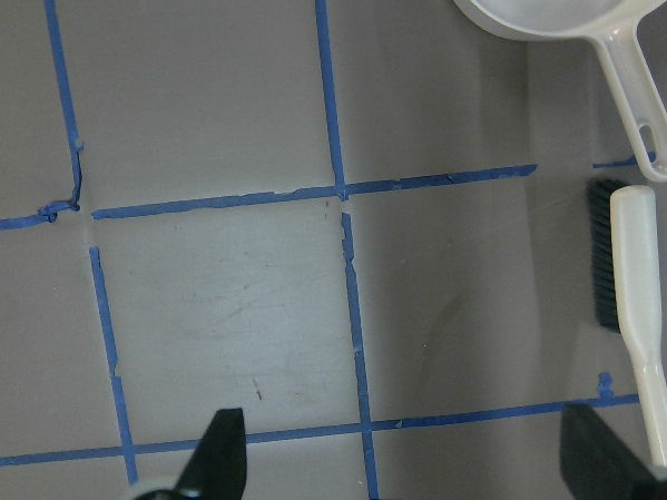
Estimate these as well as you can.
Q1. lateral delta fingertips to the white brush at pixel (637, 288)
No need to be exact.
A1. Right 9 inches.

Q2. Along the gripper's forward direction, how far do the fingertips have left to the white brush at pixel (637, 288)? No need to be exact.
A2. 11 inches.

